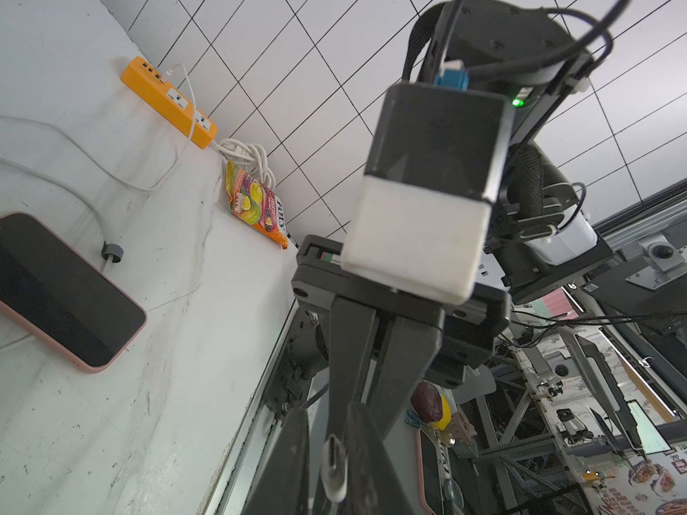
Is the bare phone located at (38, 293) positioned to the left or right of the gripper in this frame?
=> left
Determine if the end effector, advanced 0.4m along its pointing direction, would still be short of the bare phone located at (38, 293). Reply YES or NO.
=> NO
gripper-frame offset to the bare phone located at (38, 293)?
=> left by 0.246m; down by 0.066m; forward by 0.158m
